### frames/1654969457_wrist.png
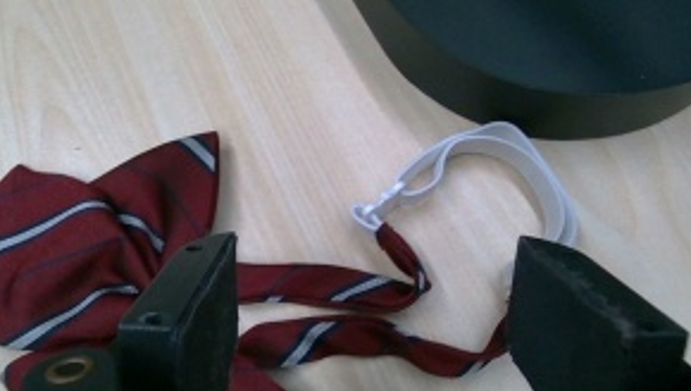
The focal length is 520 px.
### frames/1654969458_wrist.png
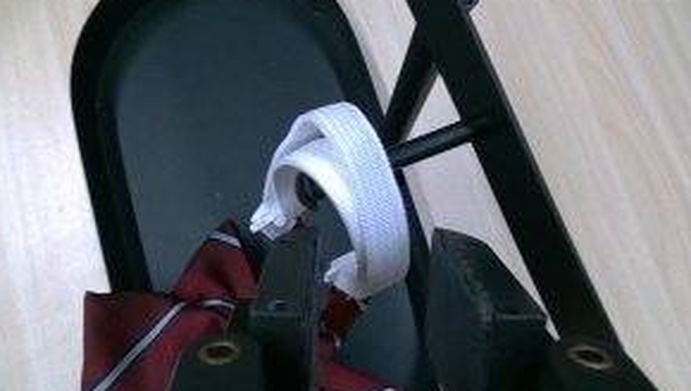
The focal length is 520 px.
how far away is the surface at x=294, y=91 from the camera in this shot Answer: Approximately 30.1 cm
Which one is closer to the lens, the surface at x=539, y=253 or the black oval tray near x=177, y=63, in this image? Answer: The surface at x=539, y=253
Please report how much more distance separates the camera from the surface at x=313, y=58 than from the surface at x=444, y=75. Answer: Approximately 18.5 cm
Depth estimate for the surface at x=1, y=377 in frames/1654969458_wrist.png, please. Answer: Approximately 25.6 cm
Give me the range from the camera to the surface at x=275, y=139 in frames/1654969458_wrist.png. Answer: Approximately 29.2 cm
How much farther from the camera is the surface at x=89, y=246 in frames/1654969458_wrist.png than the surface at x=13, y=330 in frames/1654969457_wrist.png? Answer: 12.0 cm
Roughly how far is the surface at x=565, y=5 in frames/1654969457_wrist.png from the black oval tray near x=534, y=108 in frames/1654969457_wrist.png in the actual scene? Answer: Approximately 6.1 cm
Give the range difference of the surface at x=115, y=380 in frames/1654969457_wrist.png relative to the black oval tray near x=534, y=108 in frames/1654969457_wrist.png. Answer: Approximately -11.6 cm
